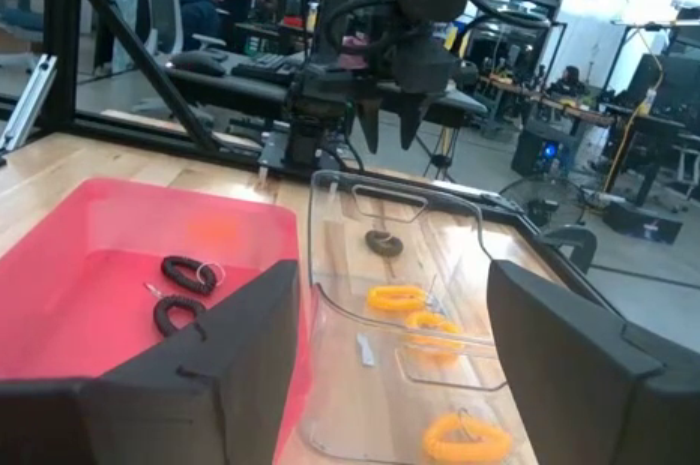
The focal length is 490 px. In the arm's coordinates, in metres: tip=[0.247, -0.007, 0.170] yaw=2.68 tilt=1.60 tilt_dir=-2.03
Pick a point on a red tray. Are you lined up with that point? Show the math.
Red tray: pixel (11, 300)
Going straight down, the gripper lands: below the picture
Offset right in the picture ≈ -0.193 m
Offset up in the picture ≈ 0.169 m
Picture right, in the arm's axes = (cos(yaw), sin(yaw)) = (cos(2.68), sin(2.68)) = (-0.895, 0.445)
Picture up, in the arm's axes = (-sin(yaw), cos(yaw)) = (-0.445, -0.895)
Move = offset right · picture right + offset up · picture up = -0.193 · (-0.895, 0.445) + 0.169 · (-0.445, -0.895) = (0.098, -0.237) m
Goal = tip + move = (0.247, -0.007) + (0.098, -0.237) = (0.345, -0.244) m
Length of the move = √(0.098² + (-0.237)²) = 0.256 m
Lined up (within 0.02 m)? 0.256 ≥ 0.02, so no
